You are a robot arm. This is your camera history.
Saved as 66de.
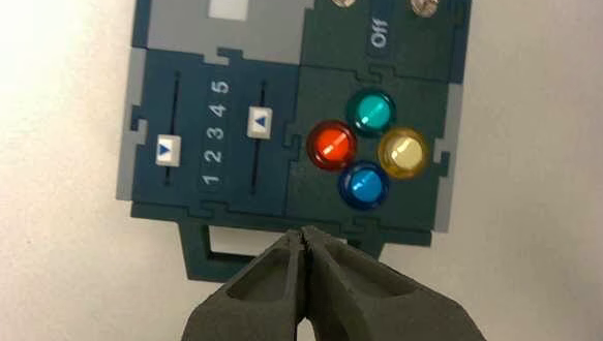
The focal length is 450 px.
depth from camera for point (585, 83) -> 0.403 metres
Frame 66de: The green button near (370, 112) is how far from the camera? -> 0.287 metres
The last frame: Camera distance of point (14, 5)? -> 0.357 metres
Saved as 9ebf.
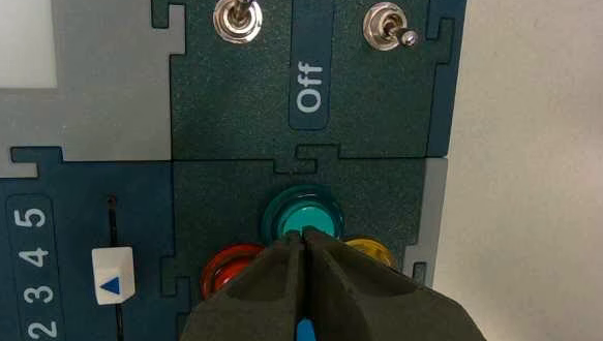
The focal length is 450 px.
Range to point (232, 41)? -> 0.153 metres
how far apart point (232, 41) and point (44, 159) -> 0.076 metres
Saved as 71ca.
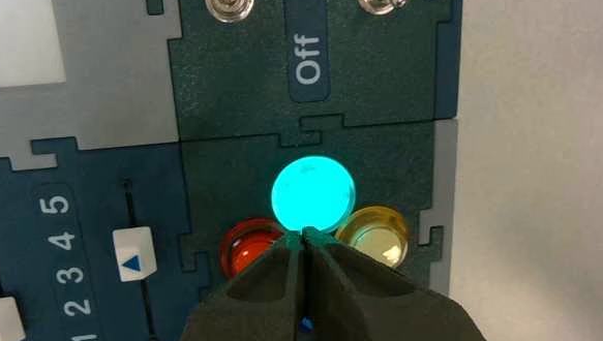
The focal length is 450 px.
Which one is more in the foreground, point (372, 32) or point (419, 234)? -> Point (372, 32)
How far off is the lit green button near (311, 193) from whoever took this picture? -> 0.178 metres
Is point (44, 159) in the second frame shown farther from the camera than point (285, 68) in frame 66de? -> No
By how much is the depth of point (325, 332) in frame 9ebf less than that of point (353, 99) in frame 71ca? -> 0.059 metres
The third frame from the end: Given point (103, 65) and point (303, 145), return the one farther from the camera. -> Point (103, 65)
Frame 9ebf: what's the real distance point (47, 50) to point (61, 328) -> 0.103 metres
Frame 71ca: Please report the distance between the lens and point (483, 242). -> 0.305 metres
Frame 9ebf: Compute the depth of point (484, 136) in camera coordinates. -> 0.288 metres
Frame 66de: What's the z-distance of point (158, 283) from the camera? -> 0.373 metres
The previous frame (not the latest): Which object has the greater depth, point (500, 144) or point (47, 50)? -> Point (500, 144)
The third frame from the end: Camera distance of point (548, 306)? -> 0.404 metres
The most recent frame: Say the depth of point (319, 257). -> 0.113 metres
